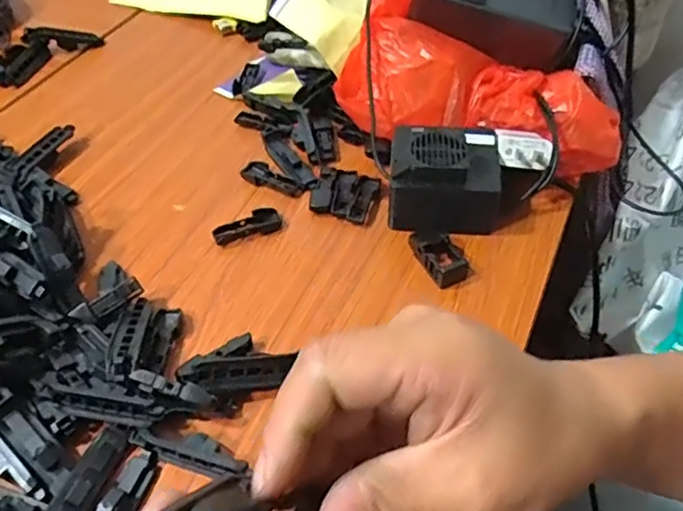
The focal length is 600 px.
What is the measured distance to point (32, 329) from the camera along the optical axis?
1.134 ft

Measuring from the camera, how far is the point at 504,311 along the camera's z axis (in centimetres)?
39.7

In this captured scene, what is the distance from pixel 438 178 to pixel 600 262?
0.845ft

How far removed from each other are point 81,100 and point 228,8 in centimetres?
19.1

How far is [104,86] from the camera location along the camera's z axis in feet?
1.93

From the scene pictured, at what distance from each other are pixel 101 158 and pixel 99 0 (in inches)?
11.82

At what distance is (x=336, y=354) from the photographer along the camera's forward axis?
0.524ft

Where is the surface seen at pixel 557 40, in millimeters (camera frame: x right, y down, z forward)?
(171, -170, 470)

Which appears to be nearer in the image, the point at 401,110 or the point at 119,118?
the point at 401,110

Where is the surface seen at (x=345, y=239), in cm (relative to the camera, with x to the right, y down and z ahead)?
(0.3, -1.2, 44.2)

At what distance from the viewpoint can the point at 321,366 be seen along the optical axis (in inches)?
6.20

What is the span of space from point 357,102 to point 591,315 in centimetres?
31.4

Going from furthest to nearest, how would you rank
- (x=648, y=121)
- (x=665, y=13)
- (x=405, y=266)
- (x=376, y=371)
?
(x=648, y=121) > (x=665, y=13) > (x=405, y=266) > (x=376, y=371)

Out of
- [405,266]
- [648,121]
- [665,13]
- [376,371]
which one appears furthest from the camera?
[648,121]

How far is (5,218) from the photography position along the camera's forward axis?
15.45 inches

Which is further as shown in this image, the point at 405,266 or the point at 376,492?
the point at 405,266

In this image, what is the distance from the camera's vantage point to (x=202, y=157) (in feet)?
1.66

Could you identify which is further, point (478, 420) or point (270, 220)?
point (270, 220)

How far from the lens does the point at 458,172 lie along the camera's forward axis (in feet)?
1.32

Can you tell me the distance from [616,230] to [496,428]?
45.2cm

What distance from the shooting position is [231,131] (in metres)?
0.53

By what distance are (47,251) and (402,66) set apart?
29.2cm

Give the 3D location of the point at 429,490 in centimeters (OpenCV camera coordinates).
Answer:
(2.4, 6.5, 16.4)
